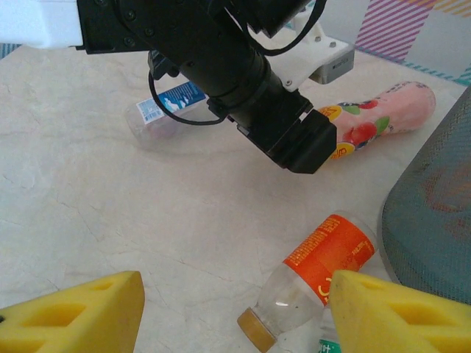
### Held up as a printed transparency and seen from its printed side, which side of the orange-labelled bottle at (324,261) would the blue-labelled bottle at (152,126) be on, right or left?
left

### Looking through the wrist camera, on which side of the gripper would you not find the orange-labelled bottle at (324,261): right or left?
left

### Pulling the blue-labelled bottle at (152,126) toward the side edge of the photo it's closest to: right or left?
left

